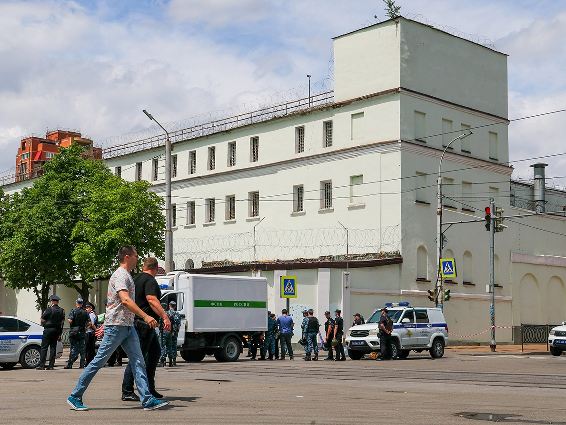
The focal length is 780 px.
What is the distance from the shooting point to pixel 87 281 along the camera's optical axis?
45676 millimetres

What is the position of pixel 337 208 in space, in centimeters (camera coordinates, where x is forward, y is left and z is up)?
(4363, -303, 20)

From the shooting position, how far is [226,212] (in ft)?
165

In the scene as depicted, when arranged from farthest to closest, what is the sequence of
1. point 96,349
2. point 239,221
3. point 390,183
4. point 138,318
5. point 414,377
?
point 239,221, point 390,183, point 96,349, point 414,377, point 138,318

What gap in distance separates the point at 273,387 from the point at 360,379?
3.88m

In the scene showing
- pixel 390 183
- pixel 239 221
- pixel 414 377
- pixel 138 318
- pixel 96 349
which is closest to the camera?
pixel 138 318

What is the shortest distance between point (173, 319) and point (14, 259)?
2730 cm

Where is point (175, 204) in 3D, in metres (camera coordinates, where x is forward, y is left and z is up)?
(54.58, 7.50, 0.58)

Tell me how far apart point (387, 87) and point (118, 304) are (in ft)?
114

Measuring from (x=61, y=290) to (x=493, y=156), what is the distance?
32.8 m

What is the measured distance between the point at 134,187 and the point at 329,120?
11.8 meters

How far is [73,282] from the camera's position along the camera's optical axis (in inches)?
1934

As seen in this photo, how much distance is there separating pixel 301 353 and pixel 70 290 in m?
29.3

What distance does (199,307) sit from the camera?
25.5m

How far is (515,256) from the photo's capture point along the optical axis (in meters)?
46.0

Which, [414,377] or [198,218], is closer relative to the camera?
[414,377]

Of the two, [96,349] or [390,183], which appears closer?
[96,349]

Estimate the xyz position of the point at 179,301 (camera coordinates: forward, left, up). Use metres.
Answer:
(25.63, 3.40, -2.92)

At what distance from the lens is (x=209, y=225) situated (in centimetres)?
5121

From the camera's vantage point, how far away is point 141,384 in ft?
31.0

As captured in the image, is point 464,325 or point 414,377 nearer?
point 414,377

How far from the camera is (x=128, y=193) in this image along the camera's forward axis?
140 ft

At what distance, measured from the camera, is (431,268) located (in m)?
41.9
